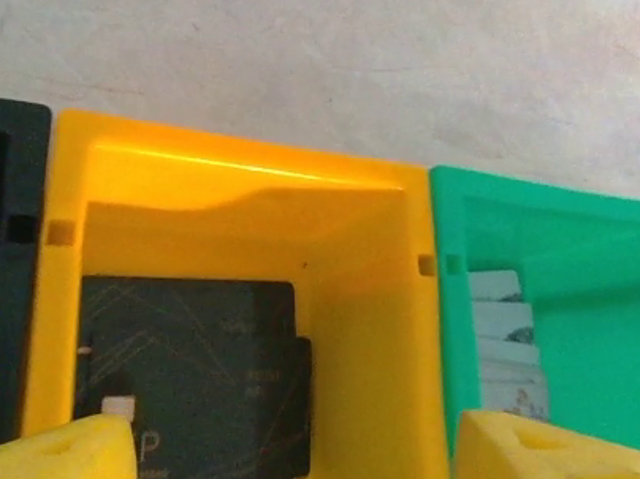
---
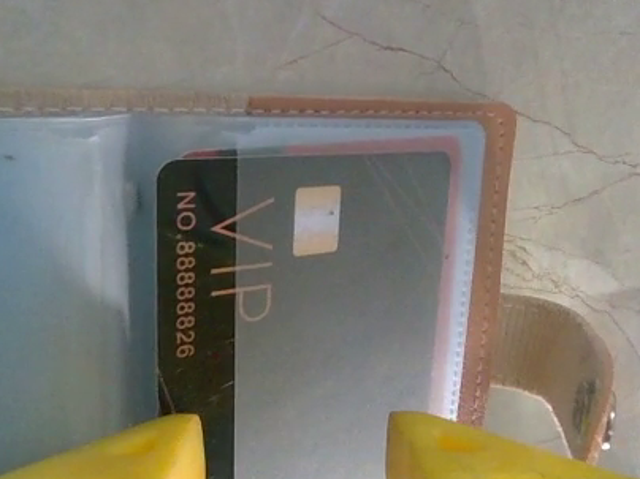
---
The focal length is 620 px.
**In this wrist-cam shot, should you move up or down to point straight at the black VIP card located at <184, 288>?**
Up.

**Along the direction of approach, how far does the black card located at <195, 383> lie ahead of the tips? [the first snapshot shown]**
11.2 cm.

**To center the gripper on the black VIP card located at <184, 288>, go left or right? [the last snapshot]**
Left.

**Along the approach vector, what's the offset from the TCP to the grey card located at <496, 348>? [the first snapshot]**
16.4 cm.

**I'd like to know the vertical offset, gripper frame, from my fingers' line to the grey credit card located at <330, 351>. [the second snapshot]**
Up by 0.5 cm.

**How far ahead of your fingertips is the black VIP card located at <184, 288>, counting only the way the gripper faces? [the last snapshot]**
0.7 cm.

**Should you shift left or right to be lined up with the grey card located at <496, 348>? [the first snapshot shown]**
Right.

